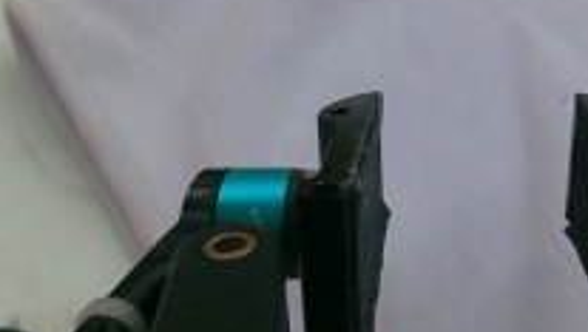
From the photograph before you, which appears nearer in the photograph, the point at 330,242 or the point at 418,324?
the point at 330,242

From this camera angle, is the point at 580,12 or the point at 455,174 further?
the point at 580,12

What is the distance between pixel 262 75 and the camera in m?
0.194

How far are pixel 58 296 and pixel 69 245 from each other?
1.3 cm

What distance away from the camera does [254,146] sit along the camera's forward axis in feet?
0.578

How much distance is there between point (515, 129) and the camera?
0.607 feet

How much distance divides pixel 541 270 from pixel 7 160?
0.138m

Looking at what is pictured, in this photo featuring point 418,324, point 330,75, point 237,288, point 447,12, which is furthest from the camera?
point 447,12

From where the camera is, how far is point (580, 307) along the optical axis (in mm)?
148

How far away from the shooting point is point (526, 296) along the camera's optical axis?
14.9cm

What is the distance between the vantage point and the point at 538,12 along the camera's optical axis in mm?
224

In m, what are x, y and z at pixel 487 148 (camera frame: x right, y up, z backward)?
(0.058, 0.005, -0.179)

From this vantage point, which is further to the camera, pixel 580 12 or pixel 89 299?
pixel 580 12

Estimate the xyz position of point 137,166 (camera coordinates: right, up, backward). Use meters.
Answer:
(-0.039, 0.000, -0.170)

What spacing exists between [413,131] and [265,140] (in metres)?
0.043

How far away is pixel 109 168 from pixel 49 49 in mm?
50

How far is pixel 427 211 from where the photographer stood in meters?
0.165

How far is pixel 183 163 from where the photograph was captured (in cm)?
17.1

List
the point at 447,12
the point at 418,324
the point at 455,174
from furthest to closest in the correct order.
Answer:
the point at 447,12 > the point at 455,174 > the point at 418,324

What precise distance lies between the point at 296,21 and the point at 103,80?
64 millimetres

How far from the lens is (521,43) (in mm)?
211

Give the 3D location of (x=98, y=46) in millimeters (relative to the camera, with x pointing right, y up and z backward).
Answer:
(-57, 36, -197)

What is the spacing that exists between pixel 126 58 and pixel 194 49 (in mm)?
20
